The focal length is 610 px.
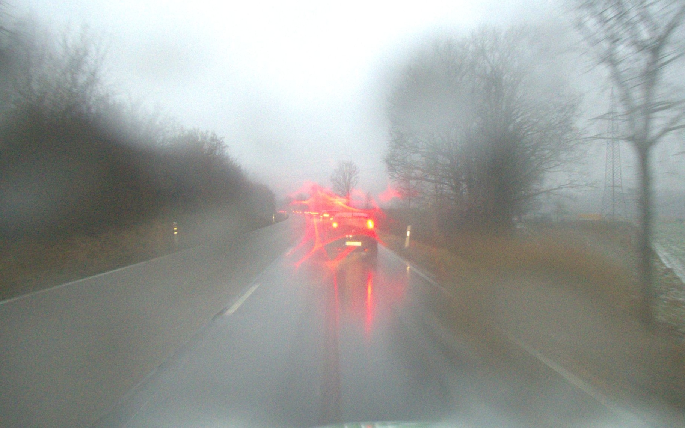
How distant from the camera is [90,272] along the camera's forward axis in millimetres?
14976

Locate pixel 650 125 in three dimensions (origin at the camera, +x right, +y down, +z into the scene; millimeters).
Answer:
(5661, -1546, 11088)

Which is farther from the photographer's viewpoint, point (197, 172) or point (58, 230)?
point (197, 172)

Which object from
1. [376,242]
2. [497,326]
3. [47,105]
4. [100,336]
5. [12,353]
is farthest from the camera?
[47,105]

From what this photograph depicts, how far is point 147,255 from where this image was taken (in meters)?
19.5

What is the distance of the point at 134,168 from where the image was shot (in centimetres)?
3198

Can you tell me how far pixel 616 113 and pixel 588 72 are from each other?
4.55 feet

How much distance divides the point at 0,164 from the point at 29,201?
5.24 ft

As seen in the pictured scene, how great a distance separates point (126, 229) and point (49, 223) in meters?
6.81

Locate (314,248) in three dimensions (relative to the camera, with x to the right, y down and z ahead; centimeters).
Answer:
(-85, 101, 1871)

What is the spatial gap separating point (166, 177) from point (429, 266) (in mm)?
26594

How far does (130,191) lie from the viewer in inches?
1213

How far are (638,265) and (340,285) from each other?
940 cm

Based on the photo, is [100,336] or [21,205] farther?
[21,205]

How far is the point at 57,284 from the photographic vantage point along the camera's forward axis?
12.2 metres

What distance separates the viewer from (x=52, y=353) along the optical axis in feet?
21.6

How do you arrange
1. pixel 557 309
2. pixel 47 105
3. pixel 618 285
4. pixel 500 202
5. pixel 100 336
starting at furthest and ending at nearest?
pixel 500 202, pixel 47 105, pixel 618 285, pixel 557 309, pixel 100 336

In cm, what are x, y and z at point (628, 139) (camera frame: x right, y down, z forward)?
(544, -136, 1147)

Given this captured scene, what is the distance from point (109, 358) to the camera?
20.9ft

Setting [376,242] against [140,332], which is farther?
[376,242]

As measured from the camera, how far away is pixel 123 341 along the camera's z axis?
7114 millimetres

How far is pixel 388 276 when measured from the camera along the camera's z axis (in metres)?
18.6

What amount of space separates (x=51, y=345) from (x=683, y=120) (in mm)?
11282
